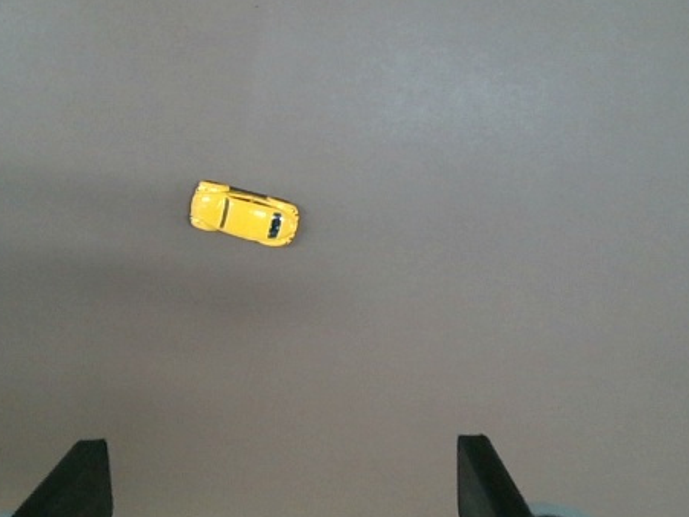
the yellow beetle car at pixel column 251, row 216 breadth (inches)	1.8
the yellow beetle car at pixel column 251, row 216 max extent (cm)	10.2
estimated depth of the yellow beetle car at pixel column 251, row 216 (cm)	55.6
